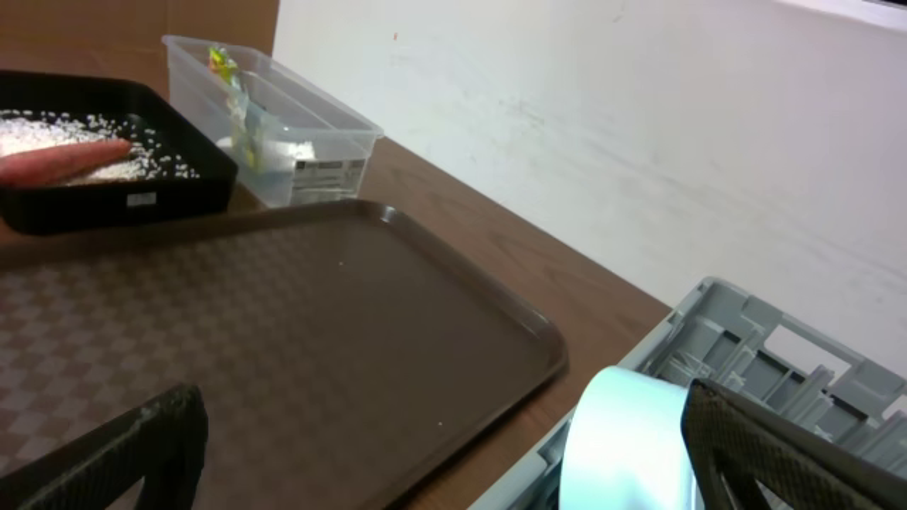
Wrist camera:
forward reach from the fingertips to the black tray at (87, 206):
27.2 centimetres
lateral gap from the jaws to the black tray at (87, 206):
Left by 29.1 centimetres
